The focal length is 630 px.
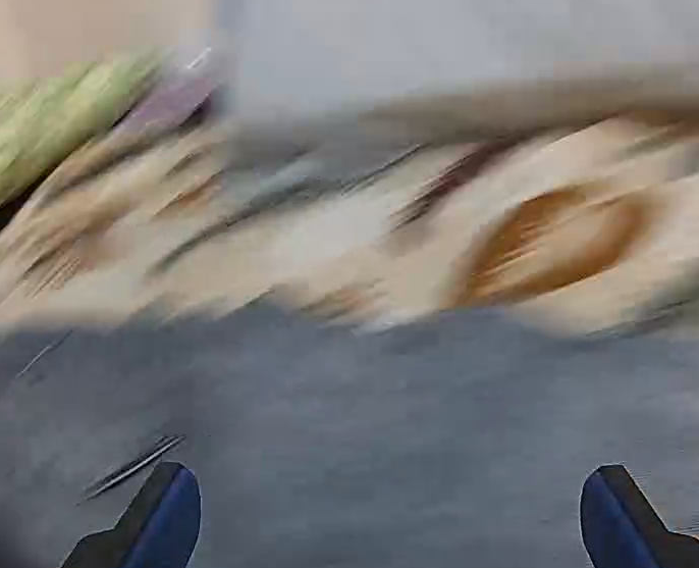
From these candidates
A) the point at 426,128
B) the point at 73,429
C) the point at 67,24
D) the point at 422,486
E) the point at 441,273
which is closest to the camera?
the point at 422,486

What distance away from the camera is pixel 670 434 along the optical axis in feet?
0.774

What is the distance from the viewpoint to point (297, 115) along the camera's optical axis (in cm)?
54.5

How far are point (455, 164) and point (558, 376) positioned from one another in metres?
0.304

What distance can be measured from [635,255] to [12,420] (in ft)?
1.387

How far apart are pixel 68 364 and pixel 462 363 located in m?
0.257

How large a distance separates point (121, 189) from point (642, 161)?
561 mm

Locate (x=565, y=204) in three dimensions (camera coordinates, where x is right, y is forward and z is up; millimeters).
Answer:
(162, 452, 61)

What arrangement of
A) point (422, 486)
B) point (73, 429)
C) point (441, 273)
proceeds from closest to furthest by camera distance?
point (422, 486), point (73, 429), point (441, 273)

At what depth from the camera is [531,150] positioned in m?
0.524

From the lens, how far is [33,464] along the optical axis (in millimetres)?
328

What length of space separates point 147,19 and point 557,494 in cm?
101.3

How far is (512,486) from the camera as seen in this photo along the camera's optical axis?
240 millimetres

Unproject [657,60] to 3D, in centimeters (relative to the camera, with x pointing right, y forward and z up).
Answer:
(24.3, 43.7, 18.1)

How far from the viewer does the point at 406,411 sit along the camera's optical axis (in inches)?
11.18

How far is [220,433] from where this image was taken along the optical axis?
0.308m

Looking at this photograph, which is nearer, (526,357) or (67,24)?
(526,357)

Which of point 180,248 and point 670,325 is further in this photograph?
point 180,248

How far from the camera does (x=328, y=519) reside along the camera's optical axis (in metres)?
0.250

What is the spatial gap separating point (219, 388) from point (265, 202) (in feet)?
0.945

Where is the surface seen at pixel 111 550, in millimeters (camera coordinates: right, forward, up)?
(-37, 86, -40)

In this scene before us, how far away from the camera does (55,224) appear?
68.9 cm

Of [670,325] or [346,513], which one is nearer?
[346,513]
